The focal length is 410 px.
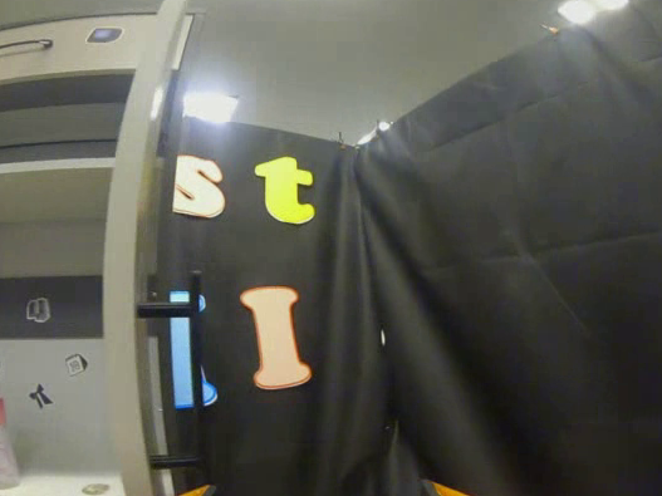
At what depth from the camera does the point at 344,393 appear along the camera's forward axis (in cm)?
105.7

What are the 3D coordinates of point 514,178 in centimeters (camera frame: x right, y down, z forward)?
(42.5, -20.0, 86.1)

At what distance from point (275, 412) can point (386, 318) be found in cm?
44.1

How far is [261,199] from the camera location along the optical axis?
1225 millimetres

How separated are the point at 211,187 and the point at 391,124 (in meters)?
0.662

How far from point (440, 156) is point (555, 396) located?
0.773m

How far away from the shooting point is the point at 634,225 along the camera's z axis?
23.24 inches

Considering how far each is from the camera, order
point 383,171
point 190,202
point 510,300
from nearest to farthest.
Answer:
point 510,300 → point 190,202 → point 383,171

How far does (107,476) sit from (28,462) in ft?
0.565

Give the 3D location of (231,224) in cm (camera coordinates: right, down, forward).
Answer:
(-28.0, -8.3, 111.5)

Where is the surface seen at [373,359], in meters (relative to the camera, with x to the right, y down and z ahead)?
(0.127, 0.365, 1.110)

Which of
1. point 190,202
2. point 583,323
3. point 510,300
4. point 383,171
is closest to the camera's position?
point 583,323

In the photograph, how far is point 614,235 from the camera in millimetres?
625

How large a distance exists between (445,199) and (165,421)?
918 mm

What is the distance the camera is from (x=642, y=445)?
0.475 meters

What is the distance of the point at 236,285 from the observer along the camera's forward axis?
3.418 feet

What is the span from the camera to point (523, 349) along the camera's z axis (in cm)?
75.8

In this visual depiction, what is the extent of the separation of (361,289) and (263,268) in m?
0.314

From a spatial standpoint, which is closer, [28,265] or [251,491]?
[28,265]

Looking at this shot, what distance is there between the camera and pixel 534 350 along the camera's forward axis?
734 millimetres

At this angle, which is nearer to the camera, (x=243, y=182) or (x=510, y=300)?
(x=510, y=300)

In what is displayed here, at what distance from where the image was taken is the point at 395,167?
4.172 feet

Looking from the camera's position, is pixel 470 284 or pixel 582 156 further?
pixel 470 284
